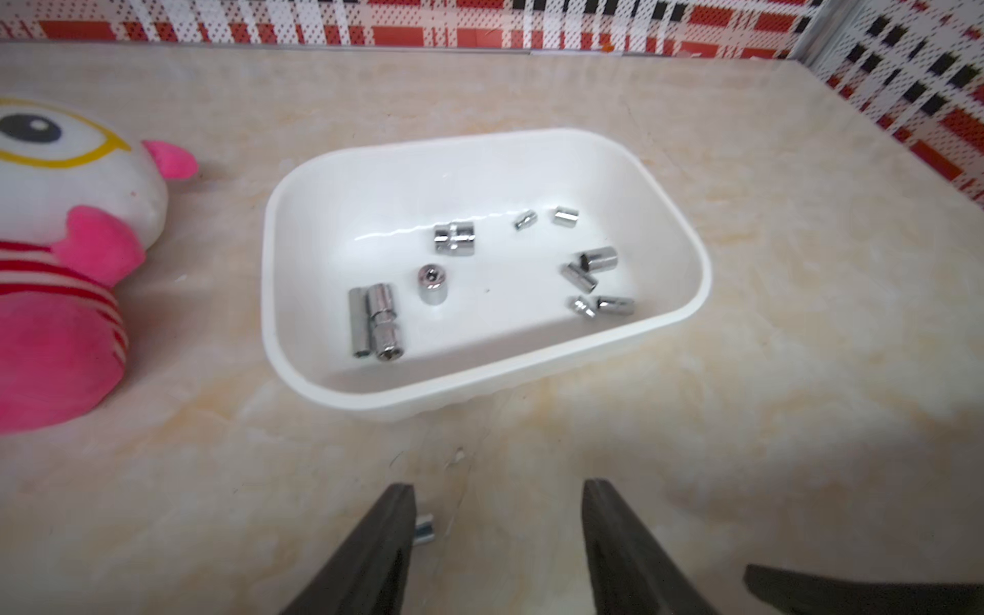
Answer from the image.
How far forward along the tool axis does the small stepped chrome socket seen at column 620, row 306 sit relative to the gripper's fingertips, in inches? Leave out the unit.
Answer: 6.4
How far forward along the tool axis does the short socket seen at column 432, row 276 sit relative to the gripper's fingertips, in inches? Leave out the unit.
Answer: 6.2
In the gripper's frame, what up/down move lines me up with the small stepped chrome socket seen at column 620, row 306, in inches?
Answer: 1.1 down
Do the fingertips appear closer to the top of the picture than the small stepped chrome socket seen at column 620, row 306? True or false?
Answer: false
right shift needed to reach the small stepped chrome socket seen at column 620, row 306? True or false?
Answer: true
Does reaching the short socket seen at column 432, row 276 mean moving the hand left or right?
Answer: left
